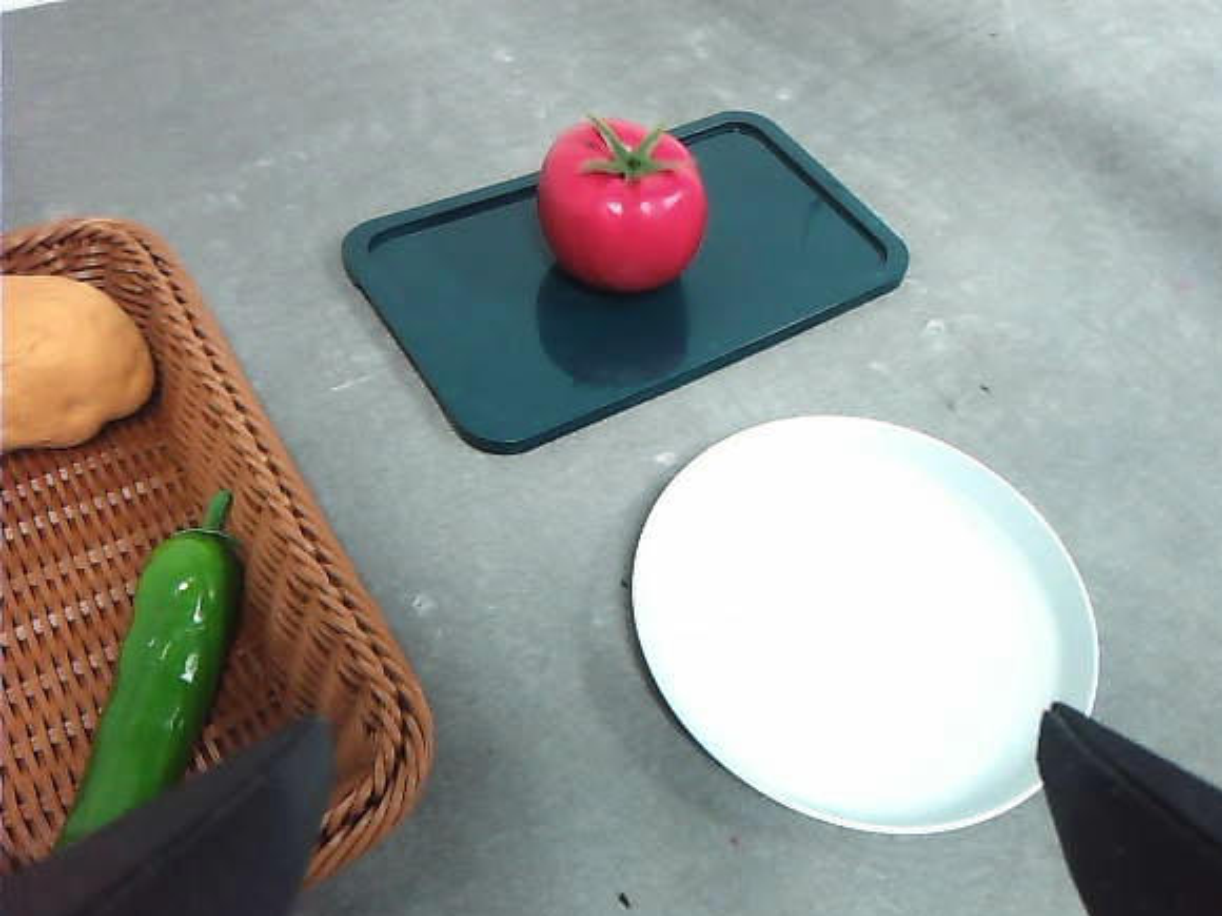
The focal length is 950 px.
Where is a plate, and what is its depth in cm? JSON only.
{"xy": [696, 611], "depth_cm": 38.1}
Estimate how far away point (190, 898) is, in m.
0.093
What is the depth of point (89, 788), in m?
0.291
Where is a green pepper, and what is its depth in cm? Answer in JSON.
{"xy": [156, 666], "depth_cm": 30.9}
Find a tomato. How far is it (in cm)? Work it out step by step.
Position in the image: (620, 207)
Endpoints: (622, 121), (622, 291)
Size in the image = 291 − 121 = 170 px
True size ≈ 8.1 cm
Depth = focal length × true size / size in the image = 950 × 8.1 / 170 = 45.3 cm
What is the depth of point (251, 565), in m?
0.336
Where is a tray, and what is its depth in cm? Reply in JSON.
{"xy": [803, 251], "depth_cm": 52.1}
